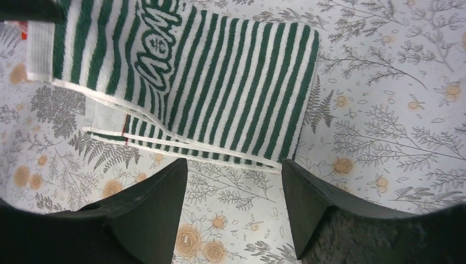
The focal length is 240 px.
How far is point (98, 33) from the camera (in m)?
0.217
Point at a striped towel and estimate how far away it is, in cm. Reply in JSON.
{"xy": [203, 73], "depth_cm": 34.4}
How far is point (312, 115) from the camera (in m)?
0.307
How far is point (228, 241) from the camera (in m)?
0.309
